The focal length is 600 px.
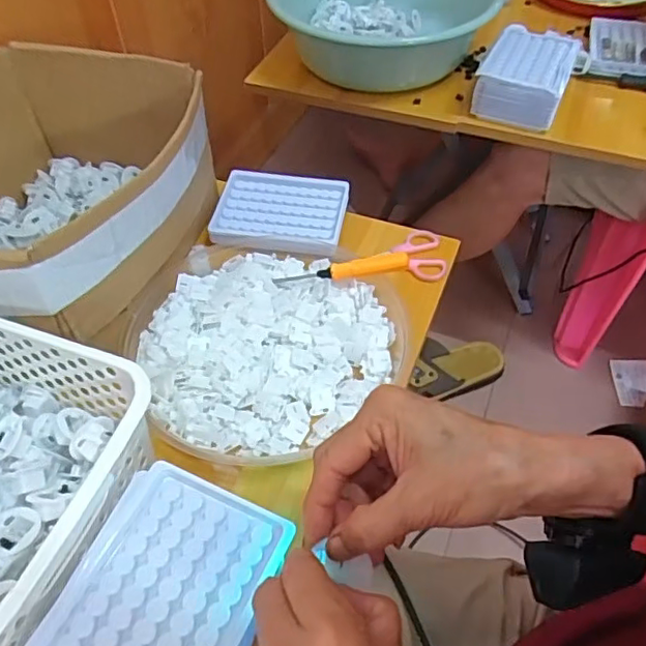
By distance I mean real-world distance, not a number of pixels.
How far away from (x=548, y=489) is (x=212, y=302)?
0.348 meters

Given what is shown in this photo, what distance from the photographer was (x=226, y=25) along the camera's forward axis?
109.1cm

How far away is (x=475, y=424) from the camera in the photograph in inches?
10.83

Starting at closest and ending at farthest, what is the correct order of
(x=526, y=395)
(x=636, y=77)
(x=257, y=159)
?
1. (x=636, y=77)
2. (x=526, y=395)
3. (x=257, y=159)

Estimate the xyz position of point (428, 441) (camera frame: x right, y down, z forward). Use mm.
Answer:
(48, 54, 272)

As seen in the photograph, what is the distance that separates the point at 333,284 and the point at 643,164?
16.73 inches

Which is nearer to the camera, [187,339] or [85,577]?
[85,577]

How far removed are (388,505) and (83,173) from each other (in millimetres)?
530

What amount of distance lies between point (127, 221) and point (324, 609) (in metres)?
0.334

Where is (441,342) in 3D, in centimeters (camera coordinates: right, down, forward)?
(22.0, 3.5, 111.1)

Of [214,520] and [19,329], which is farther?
[19,329]

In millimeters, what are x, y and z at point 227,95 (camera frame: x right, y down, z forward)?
(-200, -474, 1251)

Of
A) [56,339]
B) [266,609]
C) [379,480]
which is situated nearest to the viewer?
[266,609]

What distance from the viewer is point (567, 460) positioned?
273mm

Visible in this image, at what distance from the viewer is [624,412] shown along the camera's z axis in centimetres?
104.9

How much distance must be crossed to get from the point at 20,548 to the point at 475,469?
10.70 inches

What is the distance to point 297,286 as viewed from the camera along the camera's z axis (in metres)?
0.554

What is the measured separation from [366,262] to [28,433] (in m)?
0.297

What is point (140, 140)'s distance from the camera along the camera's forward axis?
0.643 m

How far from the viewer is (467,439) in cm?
27.1

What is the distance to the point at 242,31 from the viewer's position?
111.6cm

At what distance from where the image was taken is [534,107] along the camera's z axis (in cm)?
70.3

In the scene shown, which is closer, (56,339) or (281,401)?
(56,339)
